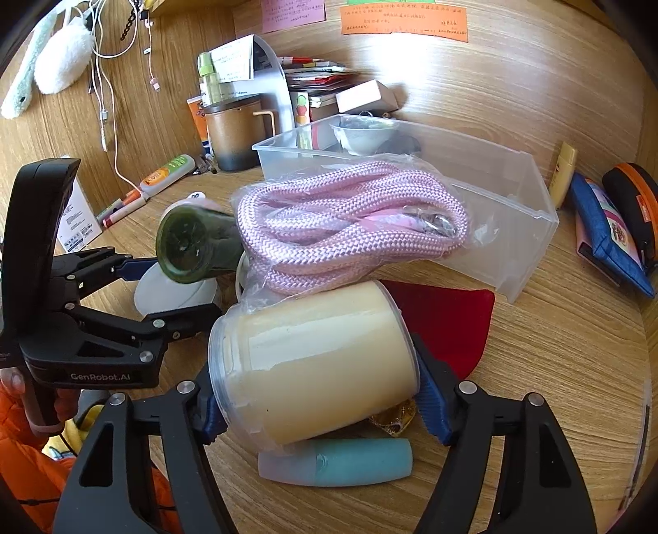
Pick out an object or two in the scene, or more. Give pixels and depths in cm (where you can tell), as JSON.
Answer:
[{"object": "clear bin", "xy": [493, 214]}, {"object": "bagged pink rope", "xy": [350, 231]}, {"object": "small bowl", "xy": [363, 135], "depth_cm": 30.4}, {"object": "cream-filled clear jar", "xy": [312, 360]}, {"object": "teal tube", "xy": [341, 460], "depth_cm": 9.0}]

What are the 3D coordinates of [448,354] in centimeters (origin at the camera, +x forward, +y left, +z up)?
(13.0, -7.1, -4.7)

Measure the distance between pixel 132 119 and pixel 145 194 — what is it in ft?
0.490

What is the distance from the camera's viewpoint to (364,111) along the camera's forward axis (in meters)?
0.315

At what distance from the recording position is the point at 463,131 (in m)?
0.305

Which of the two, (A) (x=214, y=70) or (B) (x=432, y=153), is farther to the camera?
(A) (x=214, y=70)

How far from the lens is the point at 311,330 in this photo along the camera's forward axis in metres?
0.085

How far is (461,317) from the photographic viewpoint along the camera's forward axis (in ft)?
0.477

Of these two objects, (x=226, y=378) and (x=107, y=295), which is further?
(x=107, y=295)

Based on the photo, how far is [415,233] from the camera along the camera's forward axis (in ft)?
0.335

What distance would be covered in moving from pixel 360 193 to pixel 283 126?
1.032ft

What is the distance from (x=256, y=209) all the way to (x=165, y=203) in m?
0.303

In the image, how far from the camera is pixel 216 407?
7.0cm

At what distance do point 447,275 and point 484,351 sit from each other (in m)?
0.068

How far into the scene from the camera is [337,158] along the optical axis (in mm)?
171

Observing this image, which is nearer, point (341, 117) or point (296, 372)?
point (296, 372)

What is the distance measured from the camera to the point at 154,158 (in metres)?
0.361

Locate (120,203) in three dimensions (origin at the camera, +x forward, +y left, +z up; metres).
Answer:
(0.320, 0.353, 0.119)
